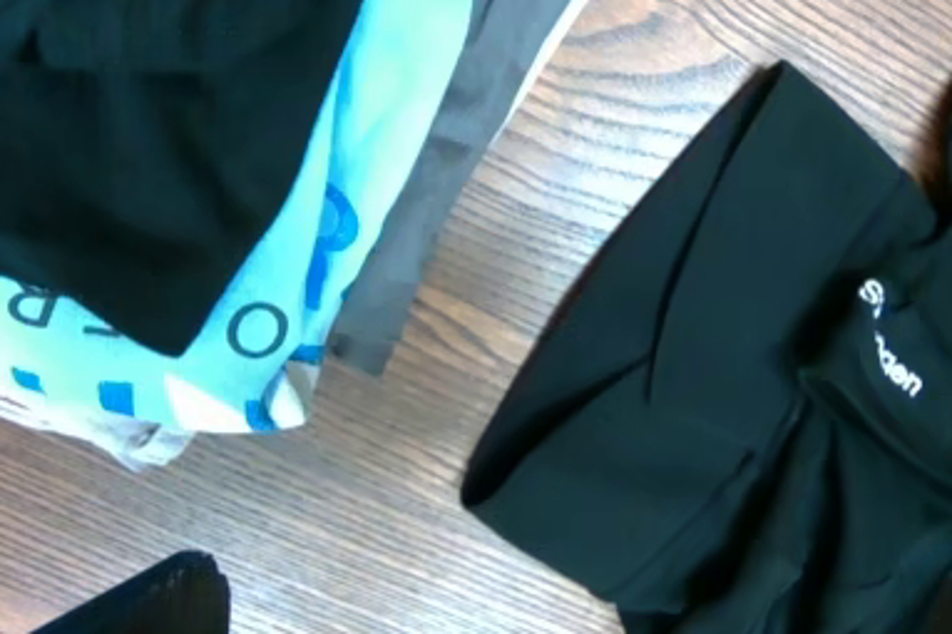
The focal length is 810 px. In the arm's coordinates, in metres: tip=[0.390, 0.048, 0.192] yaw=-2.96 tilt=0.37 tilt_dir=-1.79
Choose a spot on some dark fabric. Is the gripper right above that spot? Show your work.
Dark fabric: at (70, 23)
Where the gripper would land: (498, 341)
Gap right in the image ≈ -0.090 m
Gap up in the image ≈ 0.082 m
Image right, in the arm's axes = (cos(yaw), sin(yaw)) = (cos(-2.96), sin(-2.96)) = (-0.984, -0.181)
Image up, in the arm's axes = (-sin(yaw), cos(yaw)) = (0.181, -0.984)
Move = gap right * image right + gap up * image up = -0.090 * (-0.984, -0.181) + 0.082 * (0.181, -0.984) = (0.103, -0.064) m
Goal = tip + move = (0.390, 0.048) + (0.103, -0.064) = (0.493, -0.016) m
Length of the move = sqrt(0.103^2 + (-0.064)^2) = 0.121 m
Lined up (within 0.02 m)? 0.121 >= 0.02, so no
